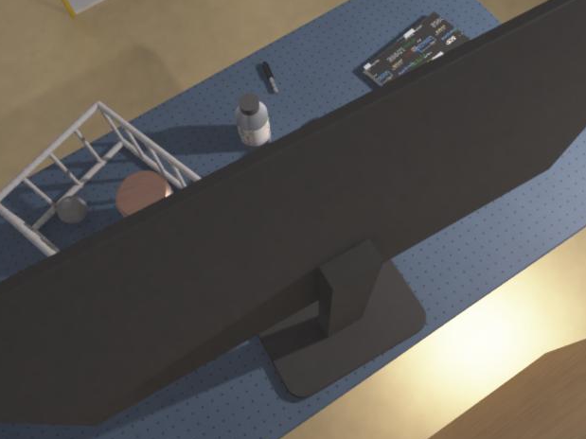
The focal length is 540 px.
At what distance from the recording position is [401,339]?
2.432ft

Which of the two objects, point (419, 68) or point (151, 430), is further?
point (151, 430)

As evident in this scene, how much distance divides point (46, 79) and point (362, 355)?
1672 mm

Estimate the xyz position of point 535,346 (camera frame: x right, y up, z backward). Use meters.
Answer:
(0.675, -0.355, -1.516)

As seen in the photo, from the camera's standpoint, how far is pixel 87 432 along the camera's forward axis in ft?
2.373

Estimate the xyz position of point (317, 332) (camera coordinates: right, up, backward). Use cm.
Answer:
(3.4, -15.6, -74.9)

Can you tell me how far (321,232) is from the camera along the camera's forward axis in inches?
16.72

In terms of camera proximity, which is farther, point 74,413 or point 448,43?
point 448,43

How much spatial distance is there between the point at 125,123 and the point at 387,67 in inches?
16.97

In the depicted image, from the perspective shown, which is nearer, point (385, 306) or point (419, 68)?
point (419, 68)

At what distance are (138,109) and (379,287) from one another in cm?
135.5

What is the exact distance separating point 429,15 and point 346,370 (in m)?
0.611

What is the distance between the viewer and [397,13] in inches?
37.69

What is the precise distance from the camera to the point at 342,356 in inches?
28.99

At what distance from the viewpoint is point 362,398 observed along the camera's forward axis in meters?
1.485

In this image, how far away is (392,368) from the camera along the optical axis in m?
1.511

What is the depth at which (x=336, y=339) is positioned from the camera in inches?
29.33
